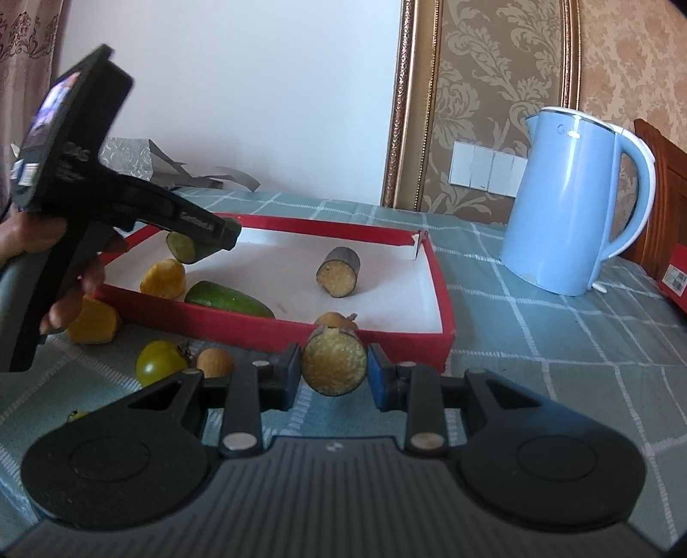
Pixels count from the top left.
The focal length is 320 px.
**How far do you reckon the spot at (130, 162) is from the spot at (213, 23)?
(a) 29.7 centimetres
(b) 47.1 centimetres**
(b) 47.1 centimetres

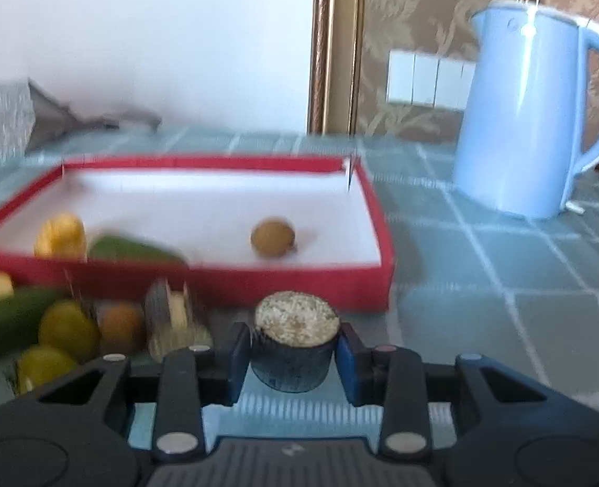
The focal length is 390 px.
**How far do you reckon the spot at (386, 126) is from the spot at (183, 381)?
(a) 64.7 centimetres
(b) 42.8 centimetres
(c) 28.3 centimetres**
(a) 64.7 centimetres

